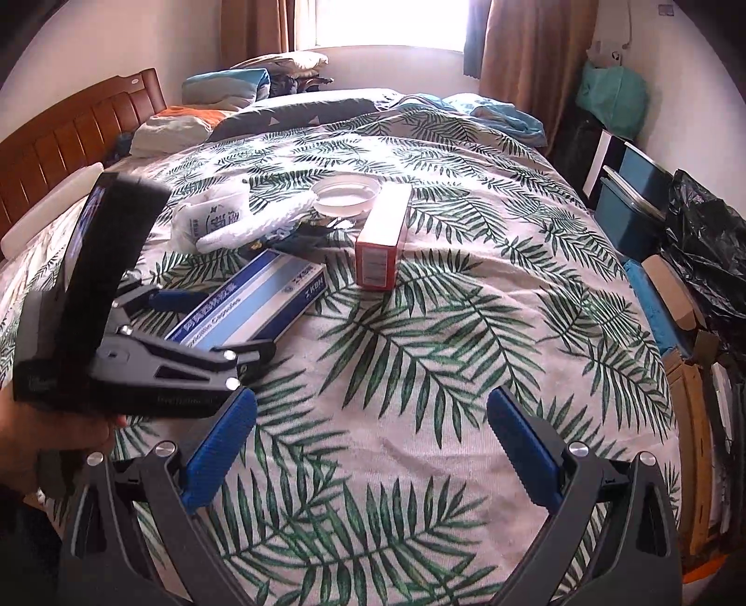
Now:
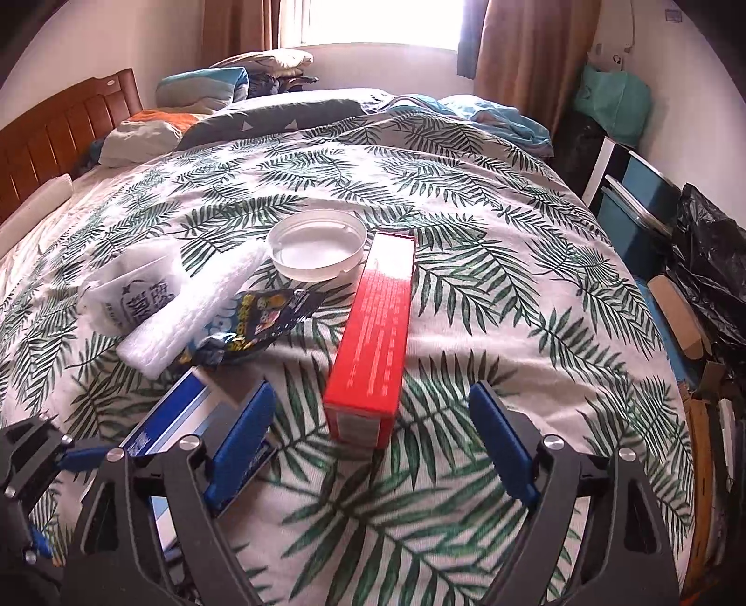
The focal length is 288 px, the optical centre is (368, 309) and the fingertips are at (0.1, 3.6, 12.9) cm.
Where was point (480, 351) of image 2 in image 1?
[456, 250]
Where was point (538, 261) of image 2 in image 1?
[510, 212]
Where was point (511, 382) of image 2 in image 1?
[478, 269]
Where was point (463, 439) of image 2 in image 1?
[444, 292]
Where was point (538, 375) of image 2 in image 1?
[499, 266]
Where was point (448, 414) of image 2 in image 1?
[433, 278]
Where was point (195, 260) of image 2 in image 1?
[252, 209]
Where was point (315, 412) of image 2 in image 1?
[346, 278]
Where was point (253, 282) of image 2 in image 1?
[302, 216]
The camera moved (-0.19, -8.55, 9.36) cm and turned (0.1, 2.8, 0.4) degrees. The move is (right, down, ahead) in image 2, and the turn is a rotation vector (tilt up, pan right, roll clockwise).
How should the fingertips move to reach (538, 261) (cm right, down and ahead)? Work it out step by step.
Same point in image 1: (510, 212)
Lens distortion: too large to triangulate
Estimated depth ~ 26.4 cm
Right of the camera ~ 18.0 cm
Down from the camera ~ -5.1 cm
From the fingertips = (right, down, depth) - fingertips = (18.0, -5.1, 26.4) - (0.1, 3.6, 12.9) = (17.9, -8.7, 13.5) cm
Would the fingertips close on that exact spot? no
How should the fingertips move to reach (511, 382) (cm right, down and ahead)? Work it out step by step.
Same point in image 1: (478, 269)
Lens distortion: too large to triangulate
Estimated depth ~ 16.6 cm
Right of the camera ~ 9.2 cm
Down from the camera ~ 4.7 cm
From the fingertips = (right, down, depth) - fingertips = (9.2, 4.7, 16.6) - (0.1, 3.6, 12.9) = (9.1, 1.1, 3.7) cm
Would the fingertips close on that exact spot? no
